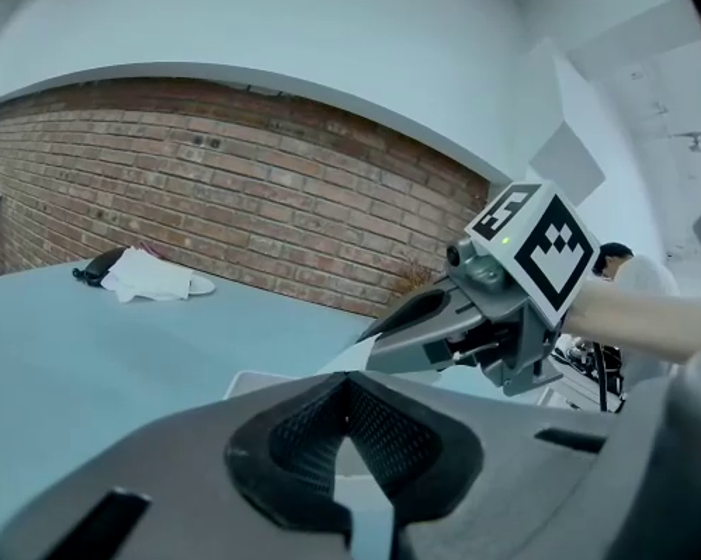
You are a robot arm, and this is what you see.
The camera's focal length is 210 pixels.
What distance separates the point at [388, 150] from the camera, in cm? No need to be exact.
68 centimetres.
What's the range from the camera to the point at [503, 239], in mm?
111 millimetres.
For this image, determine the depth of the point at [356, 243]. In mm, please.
727 millimetres.
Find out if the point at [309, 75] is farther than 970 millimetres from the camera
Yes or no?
No.
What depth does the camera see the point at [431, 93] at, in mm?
540 millimetres.
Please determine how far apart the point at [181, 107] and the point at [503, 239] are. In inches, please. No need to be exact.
39 inches.
